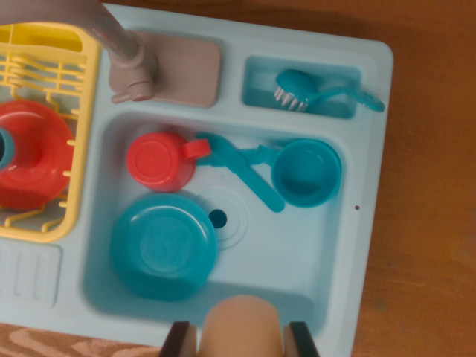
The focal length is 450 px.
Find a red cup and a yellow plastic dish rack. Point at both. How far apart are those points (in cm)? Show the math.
Red cup: pixel (161, 159), depth ~ 38.4 cm
Yellow plastic dish rack: pixel (48, 59), depth ~ 39.4 cm
Gap in the image plane ~ 13.0 cm
Depth gap = 39.4 - 38.4 = 1.0 cm
Distance = sqrt(gap in the image plane**2 + depth gap**2) = sqrt(13.0**2 + 1.0**2) = 13.0 cm
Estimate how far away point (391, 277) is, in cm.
46.5
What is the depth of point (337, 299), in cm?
36.3
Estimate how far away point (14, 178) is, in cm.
41.4
